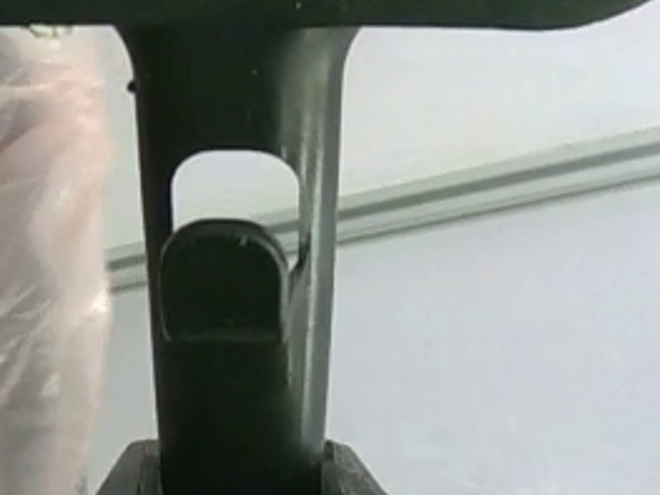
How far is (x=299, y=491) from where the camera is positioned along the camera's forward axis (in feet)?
0.40

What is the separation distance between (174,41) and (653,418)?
60.8cm

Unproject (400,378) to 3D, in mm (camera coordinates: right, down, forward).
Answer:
(50, 94, 704)

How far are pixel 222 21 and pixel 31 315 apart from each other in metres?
0.08

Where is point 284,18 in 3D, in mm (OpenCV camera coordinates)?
(-5, -22, 98)

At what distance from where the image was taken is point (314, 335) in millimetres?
115

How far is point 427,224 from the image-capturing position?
0.73m

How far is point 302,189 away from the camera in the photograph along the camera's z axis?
4.23 inches

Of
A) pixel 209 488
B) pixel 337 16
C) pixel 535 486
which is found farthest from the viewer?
pixel 535 486

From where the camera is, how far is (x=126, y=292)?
78.5 cm

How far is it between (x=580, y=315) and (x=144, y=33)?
616mm

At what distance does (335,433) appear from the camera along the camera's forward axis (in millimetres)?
703

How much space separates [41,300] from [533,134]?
56.3 centimetres

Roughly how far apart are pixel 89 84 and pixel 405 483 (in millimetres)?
534

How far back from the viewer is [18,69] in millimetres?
175

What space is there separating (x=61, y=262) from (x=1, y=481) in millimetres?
40

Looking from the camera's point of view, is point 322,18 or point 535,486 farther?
point 535,486

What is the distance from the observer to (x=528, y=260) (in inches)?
27.84

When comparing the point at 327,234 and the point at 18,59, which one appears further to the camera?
the point at 18,59

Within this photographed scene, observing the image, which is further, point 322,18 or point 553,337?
point 553,337

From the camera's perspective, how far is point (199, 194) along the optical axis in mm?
106

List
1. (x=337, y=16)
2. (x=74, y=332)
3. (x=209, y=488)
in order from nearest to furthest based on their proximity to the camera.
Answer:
(x=337, y=16)
(x=209, y=488)
(x=74, y=332)

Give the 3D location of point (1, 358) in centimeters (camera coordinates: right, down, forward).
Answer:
(-5.3, 1.8, 15.4)
